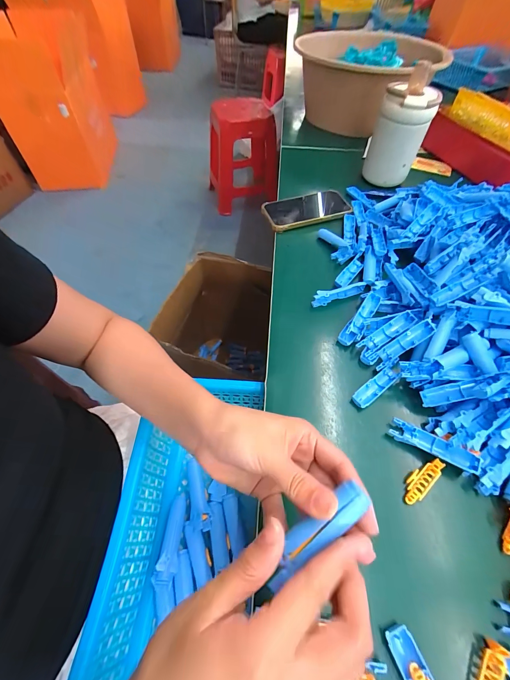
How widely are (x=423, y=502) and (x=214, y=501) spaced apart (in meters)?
0.218

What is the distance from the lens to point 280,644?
0.127 m

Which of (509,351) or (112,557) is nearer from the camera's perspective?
(112,557)

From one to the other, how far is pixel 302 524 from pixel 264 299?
33.45 inches

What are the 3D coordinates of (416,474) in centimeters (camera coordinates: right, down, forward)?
(15.0, 12.6, 26.6)

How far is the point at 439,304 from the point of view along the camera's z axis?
0.333m

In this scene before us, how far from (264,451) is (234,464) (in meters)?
0.028

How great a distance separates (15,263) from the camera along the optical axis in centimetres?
21.9

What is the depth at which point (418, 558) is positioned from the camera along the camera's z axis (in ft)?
0.785

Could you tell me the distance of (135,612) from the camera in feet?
0.906

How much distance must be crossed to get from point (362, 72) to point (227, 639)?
0.920m

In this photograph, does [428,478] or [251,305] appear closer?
[428,478]

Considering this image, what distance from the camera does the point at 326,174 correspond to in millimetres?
822

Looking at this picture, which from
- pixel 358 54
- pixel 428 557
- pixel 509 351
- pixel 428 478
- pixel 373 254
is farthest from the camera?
pixel 358 54

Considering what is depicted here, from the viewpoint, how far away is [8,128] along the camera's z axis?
5.860 ft

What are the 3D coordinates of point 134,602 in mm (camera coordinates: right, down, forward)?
(-117, 254, 275)

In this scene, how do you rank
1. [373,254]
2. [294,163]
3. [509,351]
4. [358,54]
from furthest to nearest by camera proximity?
1. [358,54]
2. [294,163]
3. [373,254]
4. [509,351]

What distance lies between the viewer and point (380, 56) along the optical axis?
825 mm

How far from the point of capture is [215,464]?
0.218m

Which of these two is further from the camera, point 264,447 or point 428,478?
point 428,478

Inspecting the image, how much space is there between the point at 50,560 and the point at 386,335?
1.303 ft

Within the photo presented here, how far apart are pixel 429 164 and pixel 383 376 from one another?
613 millimetres

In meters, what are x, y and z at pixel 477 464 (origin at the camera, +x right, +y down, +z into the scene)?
(0.203, 0.114, 0.260)
